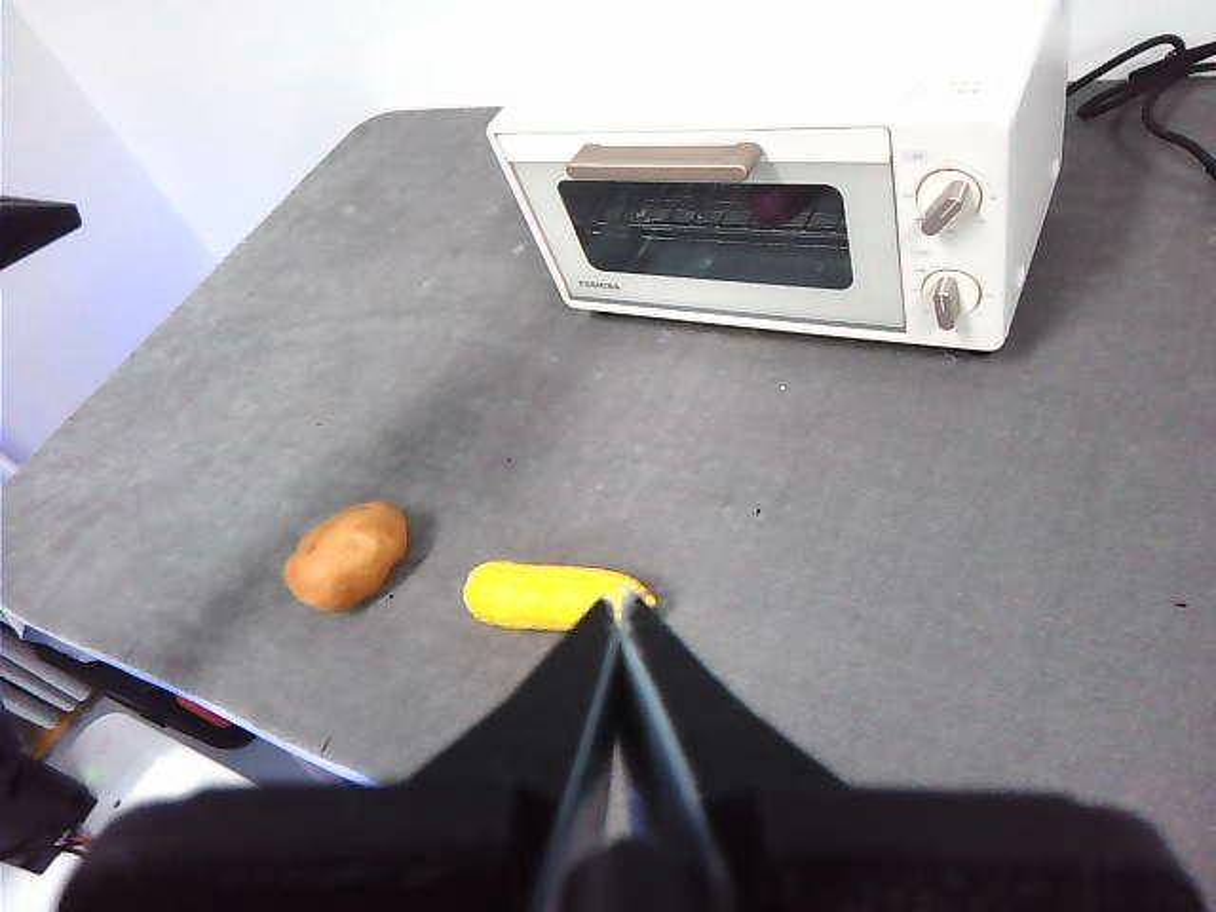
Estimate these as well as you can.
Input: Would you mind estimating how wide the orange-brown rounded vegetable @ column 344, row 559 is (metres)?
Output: 0.064 metres
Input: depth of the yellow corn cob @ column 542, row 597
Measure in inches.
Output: 21.6 inches
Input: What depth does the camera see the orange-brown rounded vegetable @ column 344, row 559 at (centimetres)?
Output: 60.7 centimetres
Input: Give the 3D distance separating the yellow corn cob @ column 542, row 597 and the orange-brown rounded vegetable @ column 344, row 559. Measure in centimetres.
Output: 15.7 centimetres
